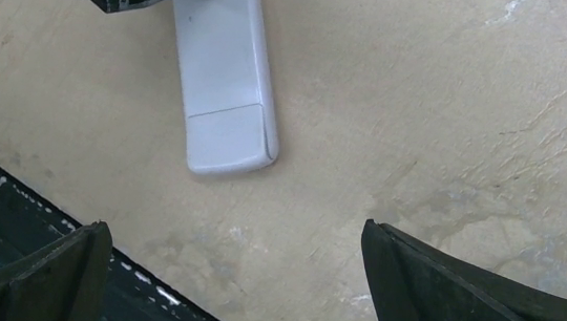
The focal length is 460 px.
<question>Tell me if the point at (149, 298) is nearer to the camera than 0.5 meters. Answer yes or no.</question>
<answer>yes</answer>
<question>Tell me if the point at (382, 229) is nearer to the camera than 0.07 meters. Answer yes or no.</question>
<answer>no</answer>
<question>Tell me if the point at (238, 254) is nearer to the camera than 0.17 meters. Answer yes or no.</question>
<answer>no</answer>
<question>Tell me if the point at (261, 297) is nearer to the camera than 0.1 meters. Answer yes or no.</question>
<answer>no</answer>
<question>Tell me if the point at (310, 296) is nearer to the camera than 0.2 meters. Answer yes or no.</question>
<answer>no</answer>
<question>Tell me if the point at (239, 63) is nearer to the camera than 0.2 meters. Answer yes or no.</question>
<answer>no</answer>
